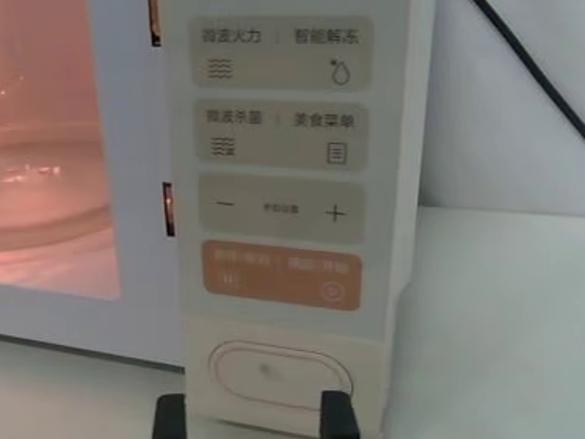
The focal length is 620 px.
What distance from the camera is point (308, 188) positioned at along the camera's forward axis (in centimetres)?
21.4

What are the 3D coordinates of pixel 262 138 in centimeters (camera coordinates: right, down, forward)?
(-1.0, -2.7, 21.0)

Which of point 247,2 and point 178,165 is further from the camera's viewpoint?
point 178,165

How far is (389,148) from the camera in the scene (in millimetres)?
203

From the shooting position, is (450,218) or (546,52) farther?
(450,218)

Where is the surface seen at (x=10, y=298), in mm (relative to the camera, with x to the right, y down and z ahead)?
(-139, 39, 291)

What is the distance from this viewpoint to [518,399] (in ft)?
1.023

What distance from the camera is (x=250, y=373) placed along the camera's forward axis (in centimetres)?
25.3

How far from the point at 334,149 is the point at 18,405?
0.206 meters

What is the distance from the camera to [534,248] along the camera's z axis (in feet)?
1.504

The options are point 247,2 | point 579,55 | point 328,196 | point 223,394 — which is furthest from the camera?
point 579,55

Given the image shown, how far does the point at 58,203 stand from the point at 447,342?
25.5cm

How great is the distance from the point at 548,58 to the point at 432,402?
0.286 m

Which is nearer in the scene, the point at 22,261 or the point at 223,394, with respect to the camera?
the point at 223,394

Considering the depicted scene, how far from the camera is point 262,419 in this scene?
26.3 centimetres

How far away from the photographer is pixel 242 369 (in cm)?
25.3

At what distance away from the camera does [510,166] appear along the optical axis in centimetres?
51.1

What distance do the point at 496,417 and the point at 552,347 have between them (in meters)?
0.072

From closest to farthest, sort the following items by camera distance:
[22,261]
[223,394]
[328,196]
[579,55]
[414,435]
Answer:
[328,196], [223,394], [414,435], [22,261], [579,55]

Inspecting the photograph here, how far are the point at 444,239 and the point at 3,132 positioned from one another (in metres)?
0.395

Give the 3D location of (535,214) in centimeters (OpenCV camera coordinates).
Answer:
(19.2, -0.5, 51.4)

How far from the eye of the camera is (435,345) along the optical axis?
1.148 ft

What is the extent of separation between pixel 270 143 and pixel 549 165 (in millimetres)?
358
